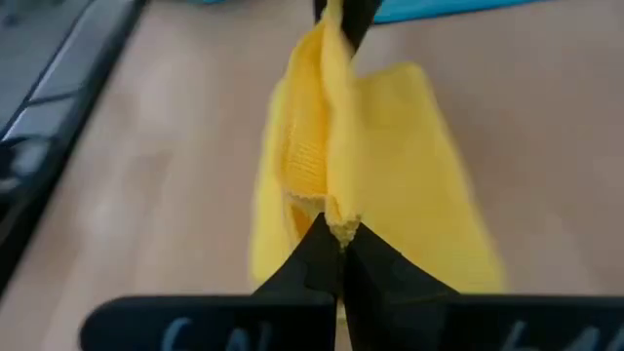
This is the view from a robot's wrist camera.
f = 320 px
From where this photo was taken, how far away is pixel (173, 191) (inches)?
8.6
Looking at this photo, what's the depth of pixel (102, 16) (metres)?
0.389
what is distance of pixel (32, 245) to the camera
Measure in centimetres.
22.1
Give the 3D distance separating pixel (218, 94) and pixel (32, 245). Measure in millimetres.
172
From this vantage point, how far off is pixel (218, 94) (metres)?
0.264
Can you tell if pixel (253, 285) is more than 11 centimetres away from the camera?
yes
